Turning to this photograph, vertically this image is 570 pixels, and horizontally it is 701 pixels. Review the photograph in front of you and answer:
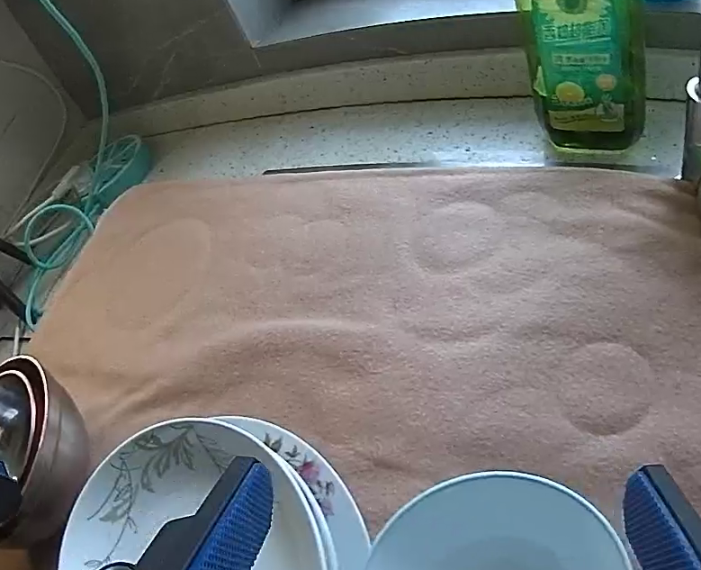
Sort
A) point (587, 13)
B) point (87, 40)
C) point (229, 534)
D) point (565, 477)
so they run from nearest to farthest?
point (229, 534) < point (565, 477) < point (587, 13) < point (87, 40)

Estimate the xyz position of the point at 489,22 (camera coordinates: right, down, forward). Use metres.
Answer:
(0.115, -0.236, 0.446)

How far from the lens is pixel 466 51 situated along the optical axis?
476 mm

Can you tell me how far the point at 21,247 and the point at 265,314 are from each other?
1.473 feet

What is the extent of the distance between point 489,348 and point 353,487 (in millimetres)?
109

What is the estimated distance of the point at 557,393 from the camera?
274 millimetres

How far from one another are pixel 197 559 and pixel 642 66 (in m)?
0.40

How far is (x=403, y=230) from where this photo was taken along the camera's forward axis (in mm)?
386

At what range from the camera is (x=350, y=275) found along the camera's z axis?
14.93 inches

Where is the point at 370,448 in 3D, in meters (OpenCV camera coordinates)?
(0.010, 0.090, 0.297)

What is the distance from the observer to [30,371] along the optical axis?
357 mm

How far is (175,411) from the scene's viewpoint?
0.37m

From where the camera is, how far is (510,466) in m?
0.26

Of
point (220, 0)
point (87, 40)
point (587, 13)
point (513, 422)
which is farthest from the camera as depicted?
point (87, 40)

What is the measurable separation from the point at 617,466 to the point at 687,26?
1.198 feet

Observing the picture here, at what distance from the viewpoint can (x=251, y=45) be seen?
56.4cm

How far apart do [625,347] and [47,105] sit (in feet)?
2.60

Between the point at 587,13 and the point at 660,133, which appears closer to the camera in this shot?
the point at 587,13

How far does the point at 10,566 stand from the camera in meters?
0.35

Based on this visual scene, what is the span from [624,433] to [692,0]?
374mm

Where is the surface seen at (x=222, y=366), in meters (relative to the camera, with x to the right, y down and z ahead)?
(-0.088, 0.054, 0.370)

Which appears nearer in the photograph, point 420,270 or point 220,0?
point 420,270

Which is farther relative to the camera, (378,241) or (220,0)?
(220,0)
